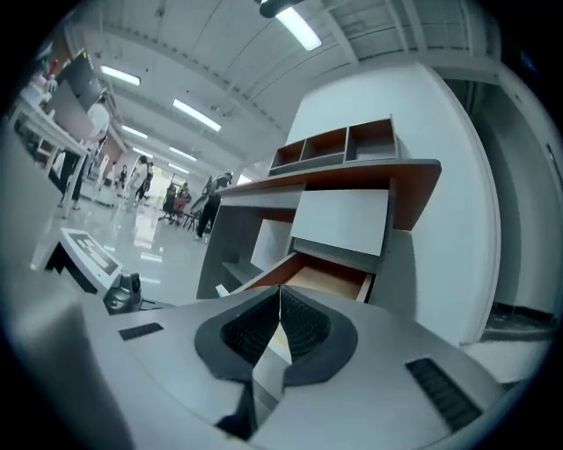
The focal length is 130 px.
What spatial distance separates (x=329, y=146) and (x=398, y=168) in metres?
0.80

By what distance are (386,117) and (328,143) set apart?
1.447 feet

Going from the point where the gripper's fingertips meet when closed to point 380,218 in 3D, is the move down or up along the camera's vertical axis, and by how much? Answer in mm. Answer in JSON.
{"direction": "up", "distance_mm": 58}

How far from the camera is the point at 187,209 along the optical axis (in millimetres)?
3895

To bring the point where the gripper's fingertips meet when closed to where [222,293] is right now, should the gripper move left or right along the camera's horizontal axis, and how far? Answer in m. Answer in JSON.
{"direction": "left", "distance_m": 0.089}

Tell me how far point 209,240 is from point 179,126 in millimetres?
4324

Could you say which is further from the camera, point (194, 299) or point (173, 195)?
point (173, 195)

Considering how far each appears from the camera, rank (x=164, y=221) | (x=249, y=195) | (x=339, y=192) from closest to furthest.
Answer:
(x=339, y=192), (x=249, y=195), (x=164, y=221)

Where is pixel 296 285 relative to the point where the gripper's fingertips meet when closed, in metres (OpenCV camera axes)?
(0.041, 0.097, 0.189)

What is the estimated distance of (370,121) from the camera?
1.779 ft

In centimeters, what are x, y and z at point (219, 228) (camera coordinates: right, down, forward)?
(-38.7, 4.1, 78.7)

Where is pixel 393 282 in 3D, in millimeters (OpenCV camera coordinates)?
(444, 242, 409)

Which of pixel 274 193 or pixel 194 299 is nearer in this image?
pixel 274 193

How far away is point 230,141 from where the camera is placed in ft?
11.19

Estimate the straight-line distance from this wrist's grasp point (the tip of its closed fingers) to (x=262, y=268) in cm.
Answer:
89.1

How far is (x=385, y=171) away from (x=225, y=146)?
4.48 m

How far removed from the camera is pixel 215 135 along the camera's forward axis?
3280 millimetres

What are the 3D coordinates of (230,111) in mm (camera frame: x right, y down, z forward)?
(-1145, -2461, 2354)

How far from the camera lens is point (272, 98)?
1.95 metres

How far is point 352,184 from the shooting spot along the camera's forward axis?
0.28 meters

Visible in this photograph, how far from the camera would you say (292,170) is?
931 millimetres

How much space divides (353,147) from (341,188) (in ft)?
1.84

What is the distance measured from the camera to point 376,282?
0.19 metres

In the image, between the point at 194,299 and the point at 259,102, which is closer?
the point at 194,299

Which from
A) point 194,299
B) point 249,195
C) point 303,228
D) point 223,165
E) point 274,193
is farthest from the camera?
point 223,165

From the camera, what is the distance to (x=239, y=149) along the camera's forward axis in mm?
3778

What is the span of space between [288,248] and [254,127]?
3.40 metres
